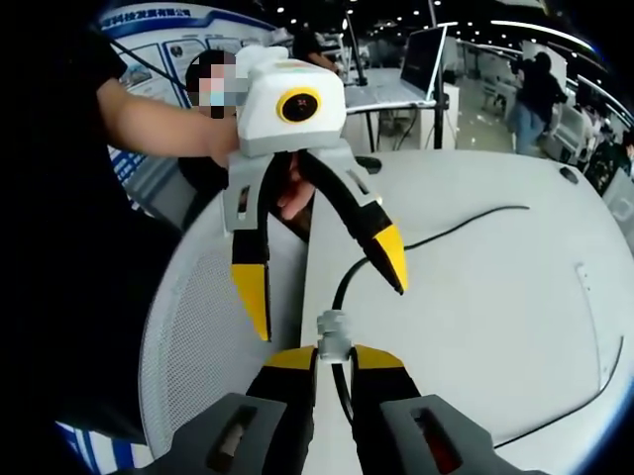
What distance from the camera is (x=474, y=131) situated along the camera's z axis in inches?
82.47

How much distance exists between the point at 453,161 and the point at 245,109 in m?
0.56

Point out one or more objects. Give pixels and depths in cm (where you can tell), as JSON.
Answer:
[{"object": "white mesh chair", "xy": [199, 328]}, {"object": "gland", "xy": [332, 337], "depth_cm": 11.1}]

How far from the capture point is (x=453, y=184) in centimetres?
40.7

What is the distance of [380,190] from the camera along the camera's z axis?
43.6 cm

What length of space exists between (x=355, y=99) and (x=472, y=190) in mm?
412

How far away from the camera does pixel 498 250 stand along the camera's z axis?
0.28 metres

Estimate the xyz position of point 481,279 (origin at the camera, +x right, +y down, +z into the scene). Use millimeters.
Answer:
(247, 54, 263)

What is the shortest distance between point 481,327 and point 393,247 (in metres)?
0.24

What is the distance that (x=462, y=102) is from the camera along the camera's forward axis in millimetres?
2620

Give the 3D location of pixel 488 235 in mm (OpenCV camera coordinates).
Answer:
(305, -20, 307)

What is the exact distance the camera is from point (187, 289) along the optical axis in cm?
22.6

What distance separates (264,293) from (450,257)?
30.4cm

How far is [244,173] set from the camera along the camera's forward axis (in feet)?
0.44

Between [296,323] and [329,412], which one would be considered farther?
[296,323]

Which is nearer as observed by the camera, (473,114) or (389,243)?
(389,243)

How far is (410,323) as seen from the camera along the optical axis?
0.26 metres

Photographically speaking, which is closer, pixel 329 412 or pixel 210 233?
pixel 329 412
